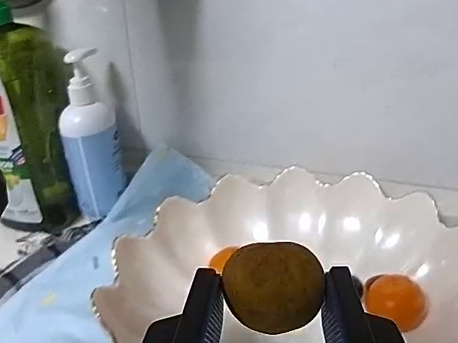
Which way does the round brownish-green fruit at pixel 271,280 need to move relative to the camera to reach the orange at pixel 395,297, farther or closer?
Farther
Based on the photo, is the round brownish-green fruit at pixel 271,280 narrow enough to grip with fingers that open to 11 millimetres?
Nope
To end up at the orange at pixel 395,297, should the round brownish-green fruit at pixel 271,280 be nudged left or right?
Right
